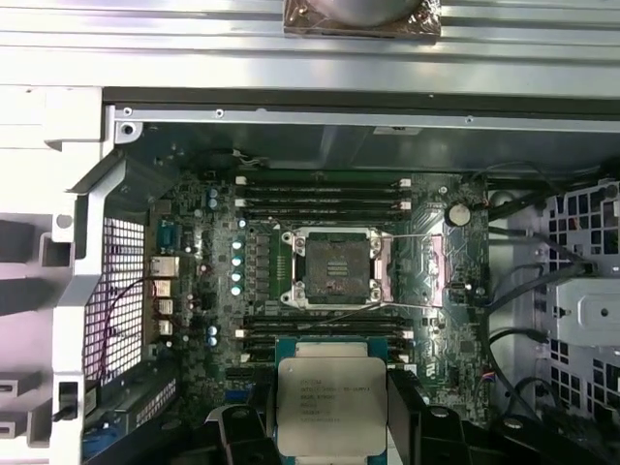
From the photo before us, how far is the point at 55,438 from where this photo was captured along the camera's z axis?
19.7 cm

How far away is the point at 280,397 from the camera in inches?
5.90

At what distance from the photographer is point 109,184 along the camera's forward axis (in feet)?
0.720

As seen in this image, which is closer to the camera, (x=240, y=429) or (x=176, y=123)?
(x=240, y=429)

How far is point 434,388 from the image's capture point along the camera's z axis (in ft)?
1.157

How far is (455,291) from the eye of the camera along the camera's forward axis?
14.04 inches

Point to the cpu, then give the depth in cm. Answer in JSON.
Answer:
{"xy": [332, 403], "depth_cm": 15.0}

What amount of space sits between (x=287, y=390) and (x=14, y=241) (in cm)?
32.8

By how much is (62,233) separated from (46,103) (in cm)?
7.2

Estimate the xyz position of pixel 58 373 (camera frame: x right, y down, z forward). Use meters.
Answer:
(-0.131, 0.071, 0.199)

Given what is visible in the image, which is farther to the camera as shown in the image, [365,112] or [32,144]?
[32,144]

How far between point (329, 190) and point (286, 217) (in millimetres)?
48

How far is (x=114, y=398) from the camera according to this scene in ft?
0.835

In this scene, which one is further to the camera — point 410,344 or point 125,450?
point 410,344

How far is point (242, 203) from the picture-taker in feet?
1.107

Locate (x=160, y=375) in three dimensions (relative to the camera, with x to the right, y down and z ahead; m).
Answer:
(-0.122, 0.114, 0.316)

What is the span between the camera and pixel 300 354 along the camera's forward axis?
5.98 inches

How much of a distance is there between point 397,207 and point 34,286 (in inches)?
13.58
